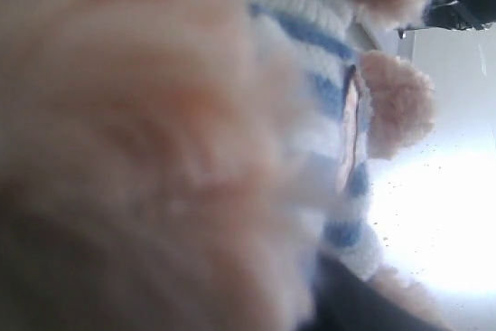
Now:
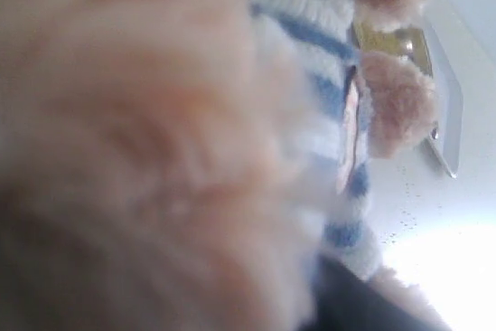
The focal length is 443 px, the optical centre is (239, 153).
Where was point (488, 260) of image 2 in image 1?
[447, 163]
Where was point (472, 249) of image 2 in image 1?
[429, 152]
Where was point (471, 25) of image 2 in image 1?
out of view
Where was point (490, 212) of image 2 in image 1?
[449, 117]
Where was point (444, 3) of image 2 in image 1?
out of view
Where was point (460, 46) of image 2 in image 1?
out of view
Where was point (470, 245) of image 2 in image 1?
[426, 148]
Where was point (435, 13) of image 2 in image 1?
out of view
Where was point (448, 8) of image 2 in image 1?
out of view
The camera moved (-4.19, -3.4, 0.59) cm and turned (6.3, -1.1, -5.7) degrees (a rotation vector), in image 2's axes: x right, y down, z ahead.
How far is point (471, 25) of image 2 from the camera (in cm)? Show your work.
Same point in image 1: out of view, so can't triangulate
Depth ≈ 84.2 cm
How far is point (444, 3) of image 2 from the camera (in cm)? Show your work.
Same point in image 1: out of view, so can't triangulate
Depth ≈ 77.2 cm
